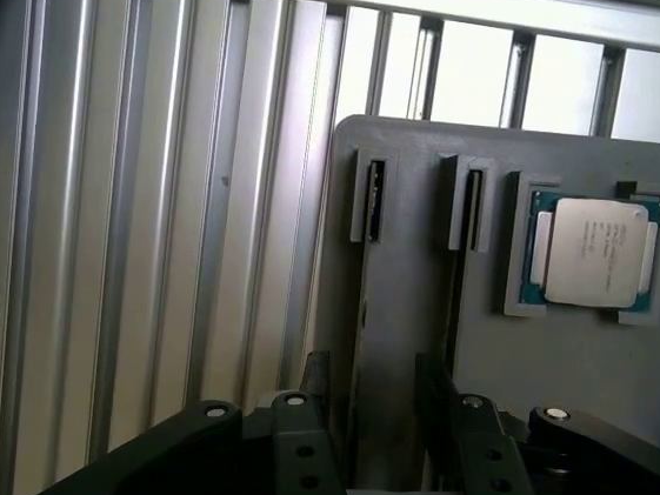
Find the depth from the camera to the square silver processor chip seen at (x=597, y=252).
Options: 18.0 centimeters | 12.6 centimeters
18.0 centimeters
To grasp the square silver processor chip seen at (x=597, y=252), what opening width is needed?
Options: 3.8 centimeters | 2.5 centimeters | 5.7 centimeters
3.8 centimeters
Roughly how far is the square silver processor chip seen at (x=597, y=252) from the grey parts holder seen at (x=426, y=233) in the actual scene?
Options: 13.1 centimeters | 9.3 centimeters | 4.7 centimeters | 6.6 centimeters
6.6 centimeters
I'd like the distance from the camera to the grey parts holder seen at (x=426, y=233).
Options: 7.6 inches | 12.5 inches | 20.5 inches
7.6 inches
